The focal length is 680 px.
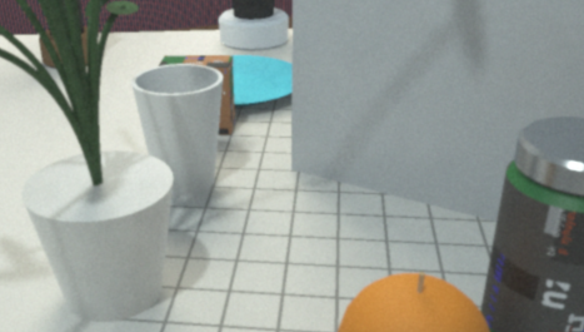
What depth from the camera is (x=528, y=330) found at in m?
0.33

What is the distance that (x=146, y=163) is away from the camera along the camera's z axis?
40.2 centimetres

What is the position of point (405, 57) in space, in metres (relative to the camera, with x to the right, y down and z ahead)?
(0.078, -0.075, 0.478)

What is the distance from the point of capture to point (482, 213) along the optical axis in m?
0.50

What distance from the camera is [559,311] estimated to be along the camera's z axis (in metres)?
0.32

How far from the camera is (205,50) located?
855 millimetres

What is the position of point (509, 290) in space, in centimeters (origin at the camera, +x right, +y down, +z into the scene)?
(10.3, 5.9, 32.9)

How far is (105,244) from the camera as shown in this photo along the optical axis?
35.4cm

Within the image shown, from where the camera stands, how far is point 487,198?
49.1 cm

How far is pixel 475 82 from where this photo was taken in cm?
46.2

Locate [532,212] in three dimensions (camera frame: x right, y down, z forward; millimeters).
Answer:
(105, 20, 306)

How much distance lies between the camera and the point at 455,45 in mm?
458
